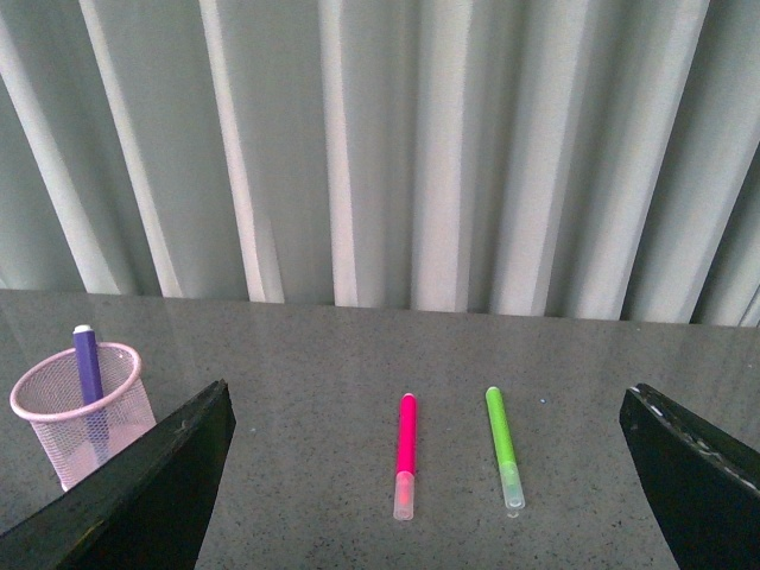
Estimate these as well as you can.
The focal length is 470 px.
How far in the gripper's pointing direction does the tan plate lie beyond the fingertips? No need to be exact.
I can't answer that: there isn't a tan plate in the photo.
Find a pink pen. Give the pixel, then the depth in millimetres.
(407, 468), 406 mm
